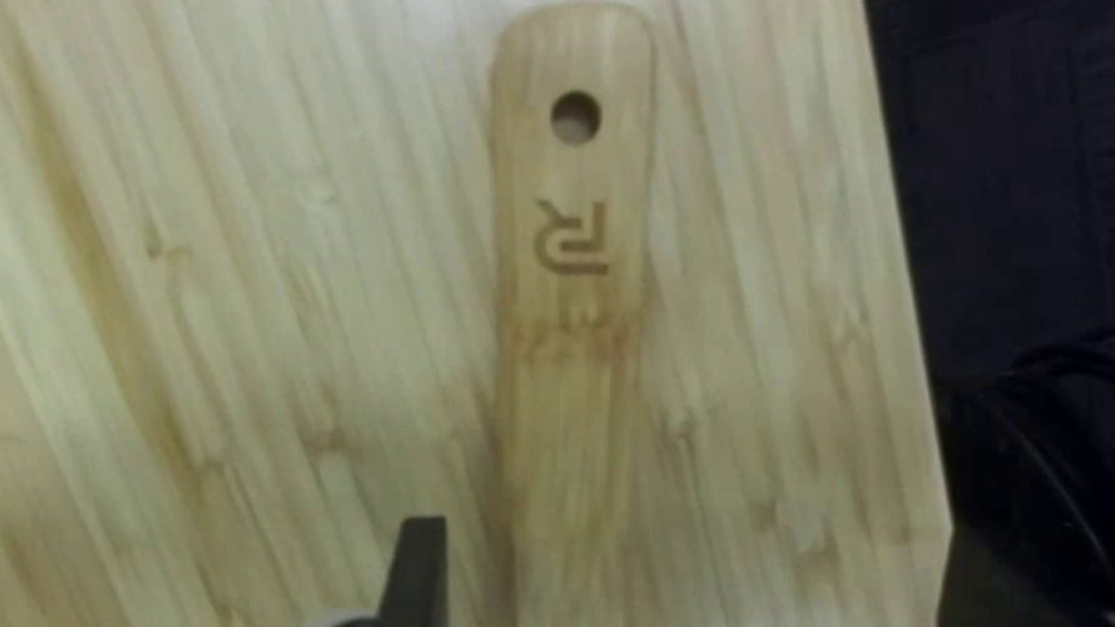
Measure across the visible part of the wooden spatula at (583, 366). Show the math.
Real size ≈ 2.4 cm
Endpoints: (496, 366), (640, 366)
Size in the image = 640 - 496 = 144 px
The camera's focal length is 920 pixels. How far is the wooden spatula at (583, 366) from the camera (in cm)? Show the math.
Distance = focal length × real size / size in the image = 920 × 2.4 / 144 = 15.3 cm
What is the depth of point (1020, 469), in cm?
35.0
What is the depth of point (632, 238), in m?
0.148
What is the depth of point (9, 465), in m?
0.163
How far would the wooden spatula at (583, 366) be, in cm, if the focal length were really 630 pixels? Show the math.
Distance = focal length × real size / size in the image = 630 × 2.4 / 144 = 10.5 cm
